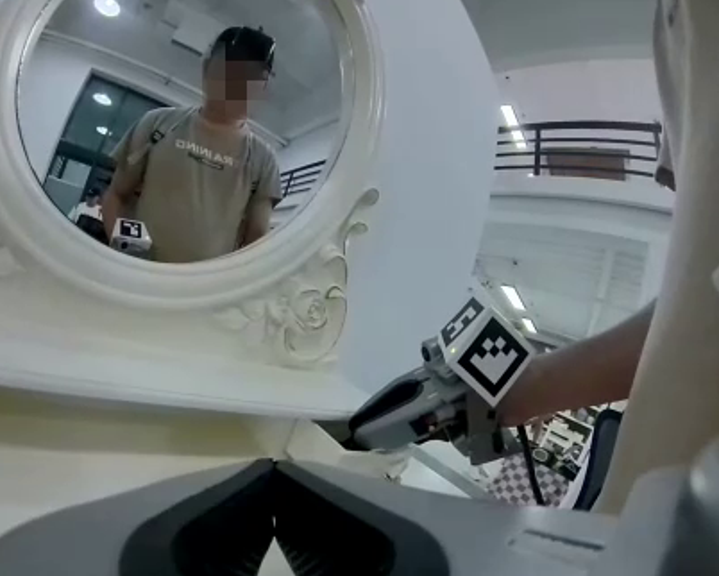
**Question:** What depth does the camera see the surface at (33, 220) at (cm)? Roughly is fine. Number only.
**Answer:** 13

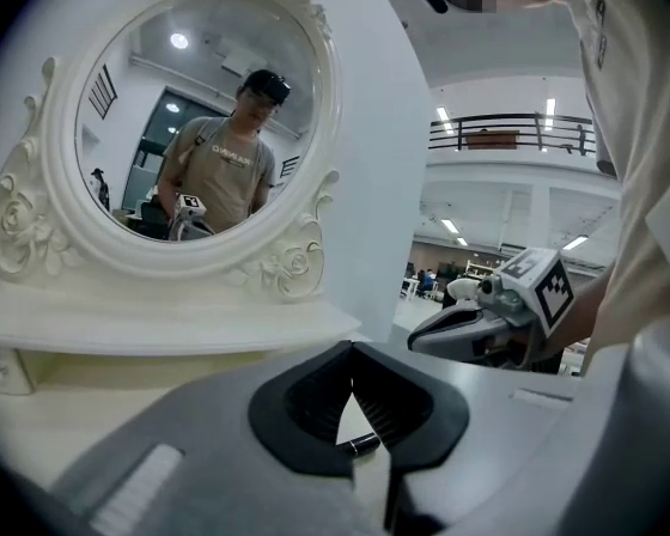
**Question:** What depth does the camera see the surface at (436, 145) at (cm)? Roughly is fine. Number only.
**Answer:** 254

